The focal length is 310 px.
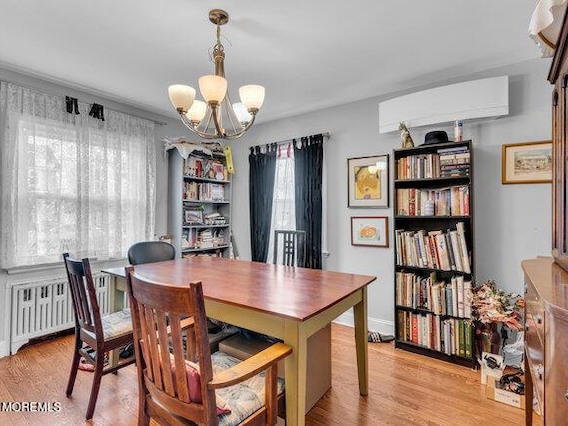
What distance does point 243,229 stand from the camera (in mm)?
4384

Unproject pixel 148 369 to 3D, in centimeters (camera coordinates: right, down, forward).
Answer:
(-57, 65, 128)

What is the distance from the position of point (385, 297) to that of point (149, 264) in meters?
2.34

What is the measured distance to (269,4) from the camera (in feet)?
6.03

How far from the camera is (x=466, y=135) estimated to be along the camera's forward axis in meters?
2.81

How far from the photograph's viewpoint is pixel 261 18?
6.46 ft

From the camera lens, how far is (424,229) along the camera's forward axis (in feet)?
9.79

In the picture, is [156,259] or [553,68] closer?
[553,68]

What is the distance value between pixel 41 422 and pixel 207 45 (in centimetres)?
266

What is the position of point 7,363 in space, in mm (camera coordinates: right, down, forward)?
(-2255, 1227, 2480)

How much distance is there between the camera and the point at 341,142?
353cm

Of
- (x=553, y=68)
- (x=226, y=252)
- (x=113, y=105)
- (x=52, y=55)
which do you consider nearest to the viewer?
(x=553, y=68)

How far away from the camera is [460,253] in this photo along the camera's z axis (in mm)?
2586

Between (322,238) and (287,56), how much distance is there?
1971 millimetres

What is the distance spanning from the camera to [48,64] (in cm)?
258

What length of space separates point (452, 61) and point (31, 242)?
399 centimetres

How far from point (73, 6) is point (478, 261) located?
3.53 meters

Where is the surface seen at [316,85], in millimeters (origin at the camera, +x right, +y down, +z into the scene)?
(320, -1259, 3061)

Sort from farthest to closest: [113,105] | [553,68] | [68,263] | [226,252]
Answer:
[226,252] > [113,105] > [68,263] > [553,68]

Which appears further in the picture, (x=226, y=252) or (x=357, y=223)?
(x=226, y=252)

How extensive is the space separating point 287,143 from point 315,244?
132 centimetres

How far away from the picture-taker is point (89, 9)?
1.86m

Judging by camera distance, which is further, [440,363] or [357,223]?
[357,223]
